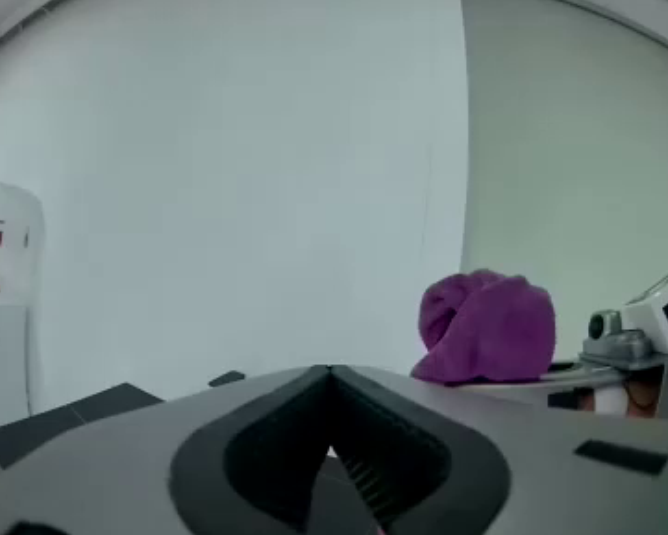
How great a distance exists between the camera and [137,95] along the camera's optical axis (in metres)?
0.811

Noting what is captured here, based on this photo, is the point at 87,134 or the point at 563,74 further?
the point at 87,134

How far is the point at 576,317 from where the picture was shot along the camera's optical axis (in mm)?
706

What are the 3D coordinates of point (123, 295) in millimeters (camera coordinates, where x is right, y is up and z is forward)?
(-689, -107, 790)

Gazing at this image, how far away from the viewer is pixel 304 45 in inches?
27.83

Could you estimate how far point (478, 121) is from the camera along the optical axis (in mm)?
732

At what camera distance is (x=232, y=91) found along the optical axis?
2.439 ft

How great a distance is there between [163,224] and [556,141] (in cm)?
126.4

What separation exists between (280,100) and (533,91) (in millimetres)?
829

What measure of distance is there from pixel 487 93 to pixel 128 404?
4.734ft

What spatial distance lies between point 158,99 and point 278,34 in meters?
0.493

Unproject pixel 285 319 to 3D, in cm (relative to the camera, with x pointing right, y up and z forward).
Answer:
(-12.1, -13.3, 70.4)

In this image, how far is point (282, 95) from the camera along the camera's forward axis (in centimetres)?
71.5

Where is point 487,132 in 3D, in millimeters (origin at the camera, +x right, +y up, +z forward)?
(473, 402, 728)

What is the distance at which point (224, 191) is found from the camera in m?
0.739

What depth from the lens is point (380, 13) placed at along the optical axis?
2.191 ft

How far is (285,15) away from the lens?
0.720 m

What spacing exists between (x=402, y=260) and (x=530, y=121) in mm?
634

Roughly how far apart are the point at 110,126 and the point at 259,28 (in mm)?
697

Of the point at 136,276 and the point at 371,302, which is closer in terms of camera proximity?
the point at 371,302

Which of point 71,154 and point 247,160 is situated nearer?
point 247,160
